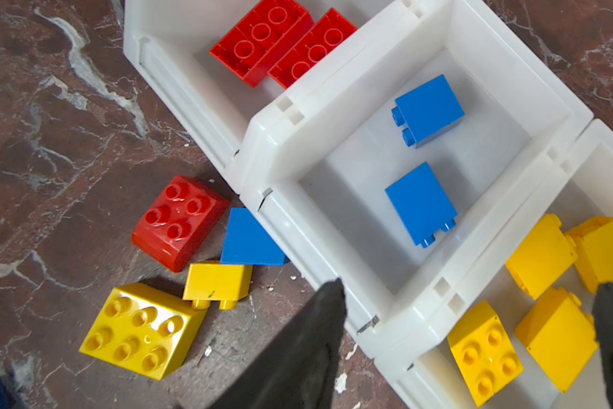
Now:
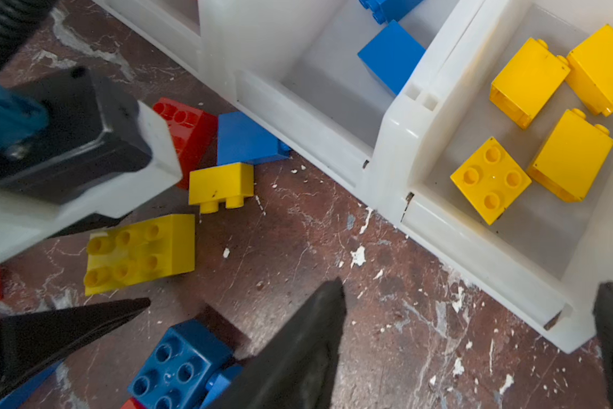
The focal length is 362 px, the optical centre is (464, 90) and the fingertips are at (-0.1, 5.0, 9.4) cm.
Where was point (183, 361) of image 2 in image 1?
out of view
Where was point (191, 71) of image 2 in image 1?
[215, 163]
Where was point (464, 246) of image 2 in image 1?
out of view
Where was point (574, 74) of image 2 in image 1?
[580, 260]
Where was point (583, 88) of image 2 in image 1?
[583, 270]
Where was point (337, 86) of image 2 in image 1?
[353, 197]
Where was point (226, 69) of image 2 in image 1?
[256, 185]
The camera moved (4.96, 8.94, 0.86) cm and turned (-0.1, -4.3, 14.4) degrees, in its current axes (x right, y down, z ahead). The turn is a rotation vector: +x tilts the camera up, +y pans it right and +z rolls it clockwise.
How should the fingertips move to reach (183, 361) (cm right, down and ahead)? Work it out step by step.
In image 1: out of view, so can't triangulate
Estimated depth ≈ 19.0 cm
Right of the camera ≈ -14.8 cm
Down from the camera ≈ 13.3 cm
Offset = (right, down, depth) - fingertips = (-14.8, 13.3, 19.0) - (-0.1, 5.0, 9.4) = (-14.7, 8.3, 9.6) cm
Is that point where the fingertips would close? no
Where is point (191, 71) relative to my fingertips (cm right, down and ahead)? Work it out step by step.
In image 1: (215, 163)
Lens distortion: small
Corrected for the turn = (215, 163) rotated by (0.1, 4.3, -14.4) degrees = (277, 213)
Disparity in y = 213 - 71 = 142 px
Pixels from centre = 213 - 90 = 123 px
Depth = (focal length * move down - pixels from centre * move ahead) / disparity = (362 * 8.94 - 123 * 0.86) / 142 = (3236.28 - 105.78) / 142 = 3130.5 / 142 = 22.0 cm
Right of the camera = (x - centre x) * depth / focal length = (191 - 464) * 22.0 / 362 = -16.6 cm
Down from the camera = (y - centre y) * depth / focal length = (71 - 90) * 22.0 / 362 = -1.2 cm
Offset = (right, down, depth) - fingertips = (-16.6, -1.2, 22.0) - (-0.1, 5.0, 9.4) = (-16.5, -6.2, 12.6) cm
Is that point where the fingertips would close? no
